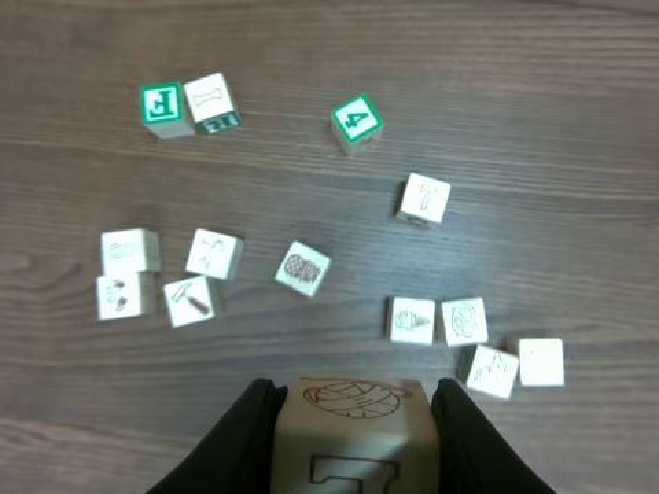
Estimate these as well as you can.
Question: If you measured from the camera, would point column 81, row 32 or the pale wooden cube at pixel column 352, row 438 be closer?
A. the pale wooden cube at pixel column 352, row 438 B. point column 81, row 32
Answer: A. the pale wooden cube at pixel column 352, row 438

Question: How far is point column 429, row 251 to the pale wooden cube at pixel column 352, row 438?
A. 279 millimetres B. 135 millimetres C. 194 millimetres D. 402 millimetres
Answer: A. 279 millimetres

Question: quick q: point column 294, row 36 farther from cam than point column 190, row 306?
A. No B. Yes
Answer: B. Yes

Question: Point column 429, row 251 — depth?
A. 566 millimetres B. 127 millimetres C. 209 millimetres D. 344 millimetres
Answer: D. 344 millimetres

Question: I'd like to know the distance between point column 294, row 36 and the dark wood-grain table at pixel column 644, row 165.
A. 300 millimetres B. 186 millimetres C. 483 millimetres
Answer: A. 300 millimetres

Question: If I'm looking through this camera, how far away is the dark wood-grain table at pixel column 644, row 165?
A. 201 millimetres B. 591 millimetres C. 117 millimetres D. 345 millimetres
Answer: D. 345 millimetres

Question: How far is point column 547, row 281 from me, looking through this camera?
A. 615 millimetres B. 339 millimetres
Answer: B. 339 millimetres

